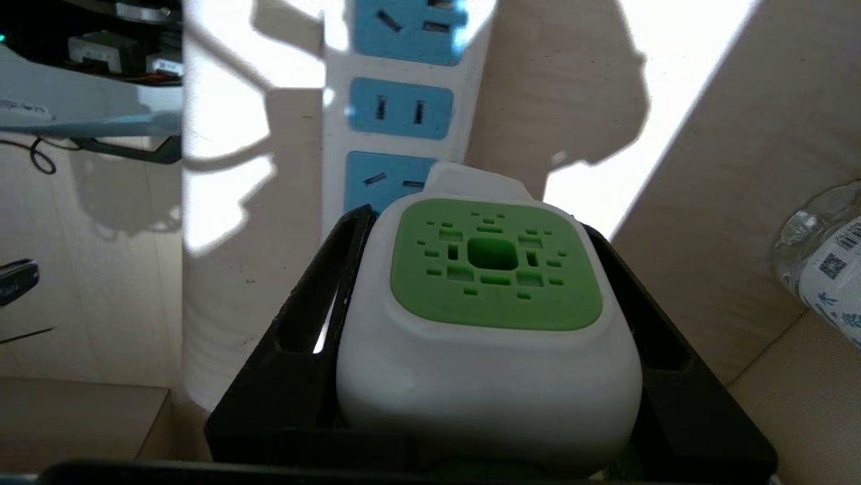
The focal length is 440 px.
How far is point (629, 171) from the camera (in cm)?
20.2
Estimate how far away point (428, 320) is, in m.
0.071
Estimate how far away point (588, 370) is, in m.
0.068
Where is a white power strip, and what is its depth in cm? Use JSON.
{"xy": [351, 65], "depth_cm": 14.1}
